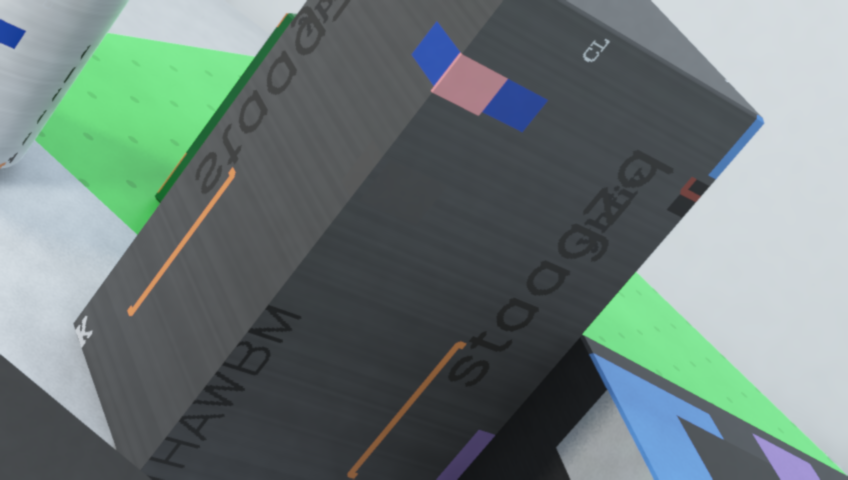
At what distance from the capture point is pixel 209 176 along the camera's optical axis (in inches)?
15.92

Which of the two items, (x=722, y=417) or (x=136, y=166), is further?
(x=136, y=166)

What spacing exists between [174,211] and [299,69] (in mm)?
52

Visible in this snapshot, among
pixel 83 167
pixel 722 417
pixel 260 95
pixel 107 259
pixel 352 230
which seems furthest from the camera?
pixel 83 167

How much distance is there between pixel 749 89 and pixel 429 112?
3.364m

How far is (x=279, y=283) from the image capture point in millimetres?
369

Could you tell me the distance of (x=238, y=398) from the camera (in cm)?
38.4

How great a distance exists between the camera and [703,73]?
0.391m

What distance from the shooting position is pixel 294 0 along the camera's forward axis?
3681 mm

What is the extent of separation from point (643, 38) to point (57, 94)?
0.576ft

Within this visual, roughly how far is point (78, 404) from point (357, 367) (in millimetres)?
72

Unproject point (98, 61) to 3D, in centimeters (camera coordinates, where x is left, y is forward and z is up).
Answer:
(11.9, 59.2, 6.5)

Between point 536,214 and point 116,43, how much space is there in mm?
283

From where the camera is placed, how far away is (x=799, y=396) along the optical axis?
3.835 meters

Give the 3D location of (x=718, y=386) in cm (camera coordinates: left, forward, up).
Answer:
(-13.8, 75.9, -6.9)

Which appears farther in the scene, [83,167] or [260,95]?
[83,167]

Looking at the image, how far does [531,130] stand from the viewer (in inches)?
14.46

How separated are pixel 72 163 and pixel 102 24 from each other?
0.075m

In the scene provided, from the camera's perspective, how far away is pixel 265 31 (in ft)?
12.172

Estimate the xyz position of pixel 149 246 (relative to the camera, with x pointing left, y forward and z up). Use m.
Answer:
(0.070, 0.415, -0.002)

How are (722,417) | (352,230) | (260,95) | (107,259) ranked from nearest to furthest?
(352,230) → (260,95) → (722,417) → (107,259)

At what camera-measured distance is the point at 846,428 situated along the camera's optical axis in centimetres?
384.6

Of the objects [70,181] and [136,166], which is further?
[136,166]
